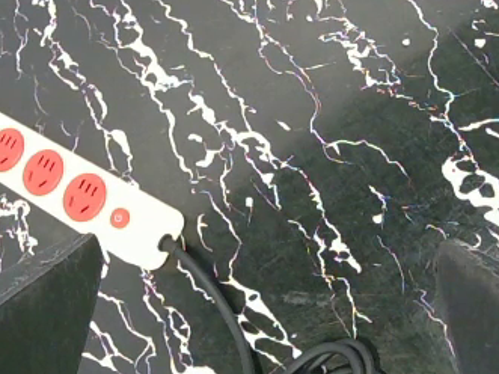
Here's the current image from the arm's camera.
Question: Determine the axial distance between the fingertips and the white power strip.
Answer: 17.9 centimeters.

Question: Is the white power strip located on the left relative to the gripper in this image?
Answer: Yes.

